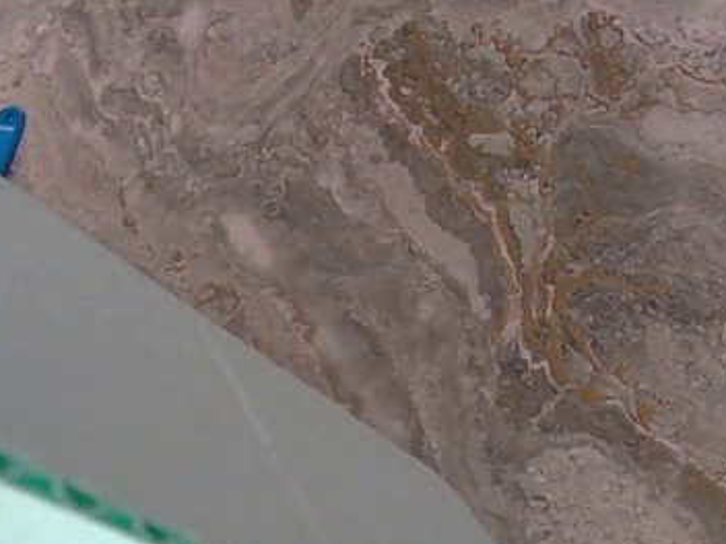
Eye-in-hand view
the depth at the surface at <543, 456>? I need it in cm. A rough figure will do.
Roughly 23 cm.

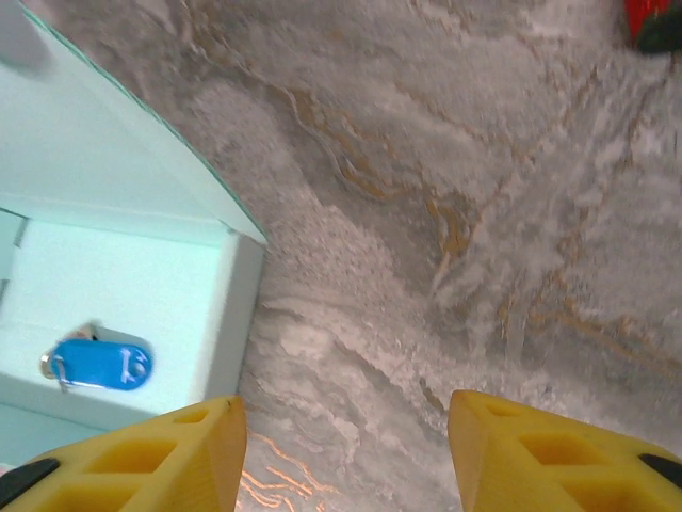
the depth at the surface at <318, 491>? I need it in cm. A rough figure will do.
Roughly 18 cm.

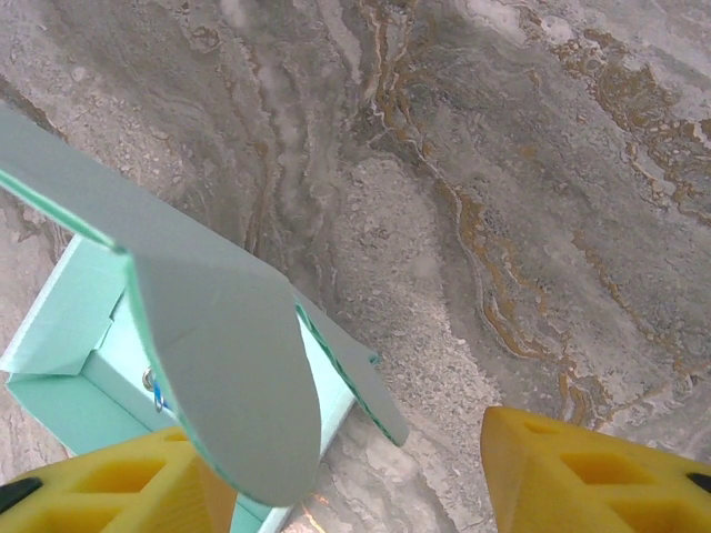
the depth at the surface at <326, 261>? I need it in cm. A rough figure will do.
Roughly 22 cm.

